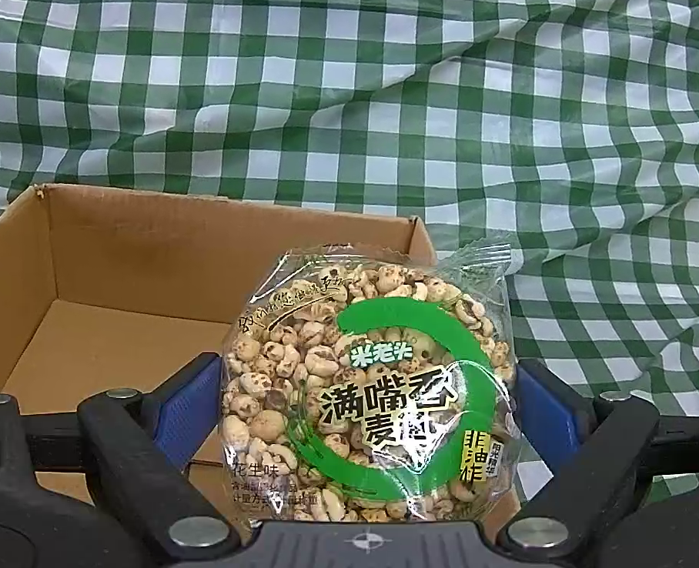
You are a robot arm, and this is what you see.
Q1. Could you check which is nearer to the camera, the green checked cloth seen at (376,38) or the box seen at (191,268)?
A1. the box

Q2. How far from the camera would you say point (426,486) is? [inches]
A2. 4.4 in

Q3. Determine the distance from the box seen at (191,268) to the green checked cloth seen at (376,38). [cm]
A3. 31.8 cm

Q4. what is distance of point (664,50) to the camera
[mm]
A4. 578 mm

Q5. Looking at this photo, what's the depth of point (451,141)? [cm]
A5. 58.3 cm

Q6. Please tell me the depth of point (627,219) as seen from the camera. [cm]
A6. 55.3 cm

